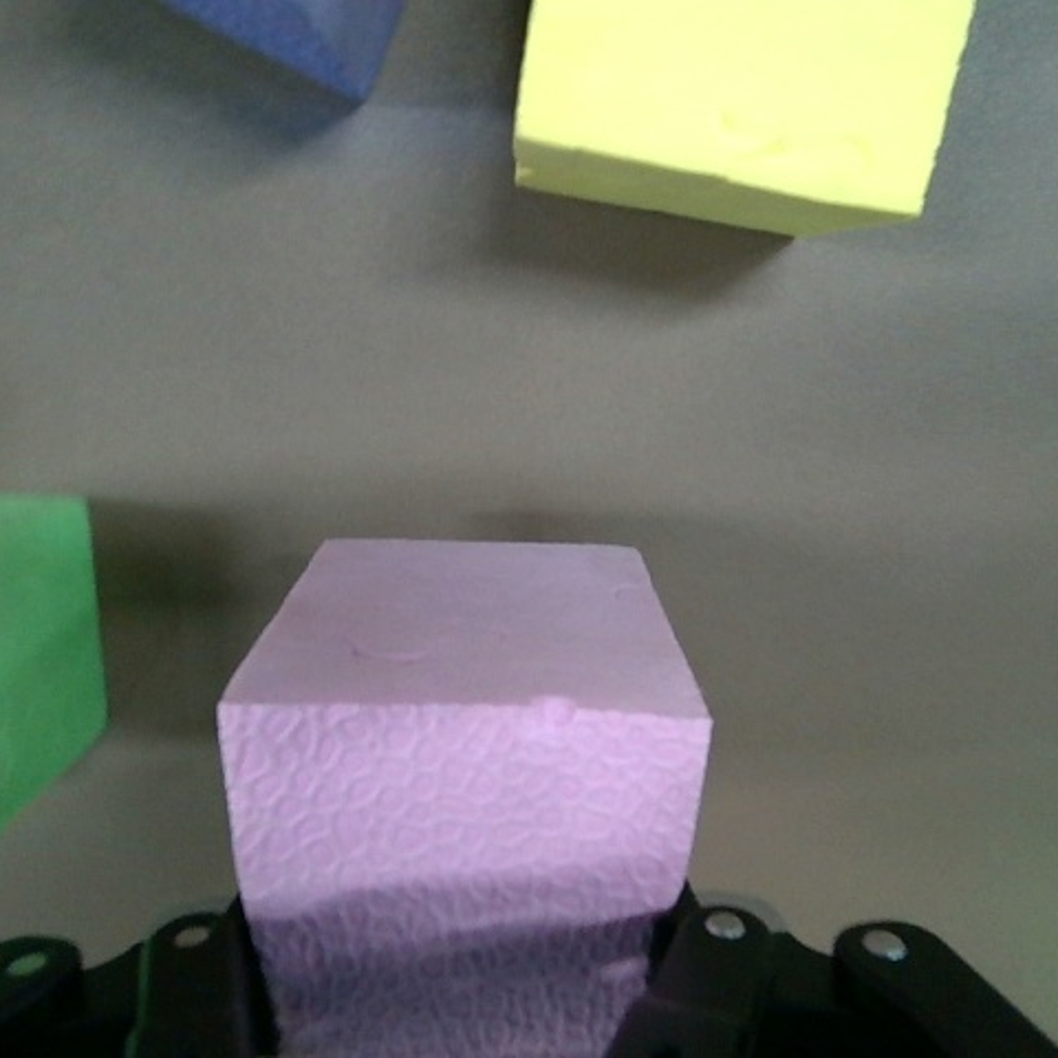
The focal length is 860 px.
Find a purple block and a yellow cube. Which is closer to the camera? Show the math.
Purple block: at (466, 728), depth ≈ 10.1 cm
Yellow cube: at (774, 115), depth ≈ 12.5 cm
Compare the depths: 10.1 < 12.5
Closer: purple block
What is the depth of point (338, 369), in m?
0.189
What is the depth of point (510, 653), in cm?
11.4
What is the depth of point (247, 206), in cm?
17.9
